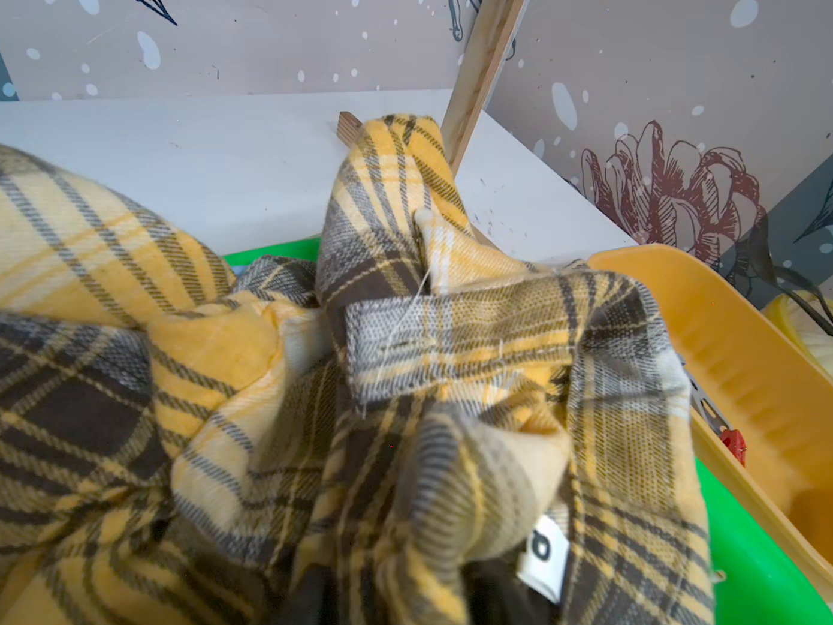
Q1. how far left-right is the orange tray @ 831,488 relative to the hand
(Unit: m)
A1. I'd say 0.323 m right.

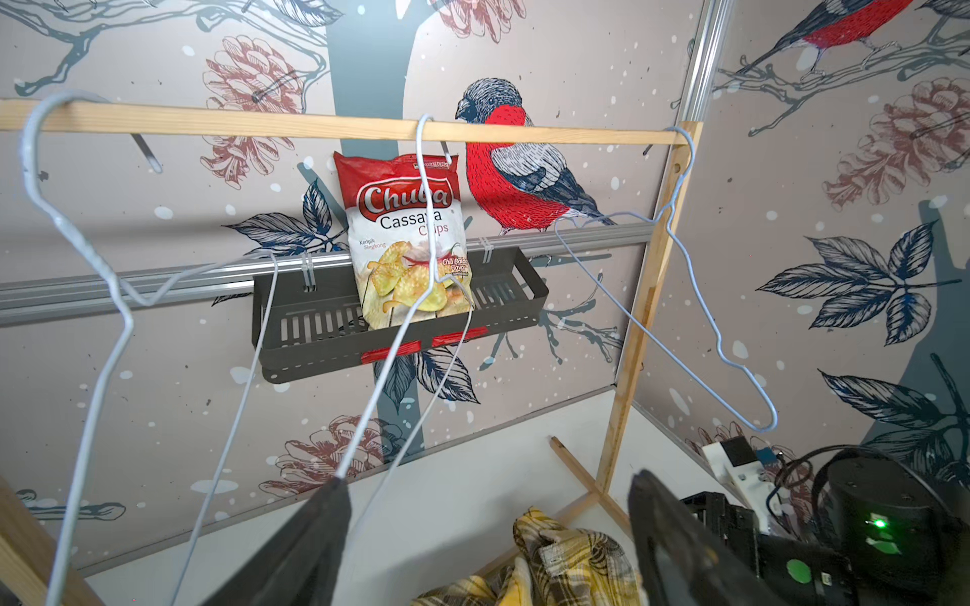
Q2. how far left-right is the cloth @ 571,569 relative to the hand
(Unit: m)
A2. I'd say 0.102 m right.

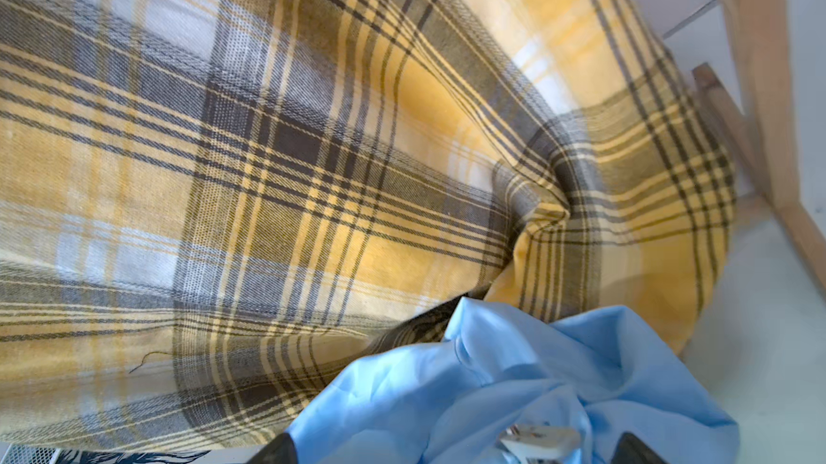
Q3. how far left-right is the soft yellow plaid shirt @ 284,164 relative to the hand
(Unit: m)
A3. I'd say 0.099 m left.

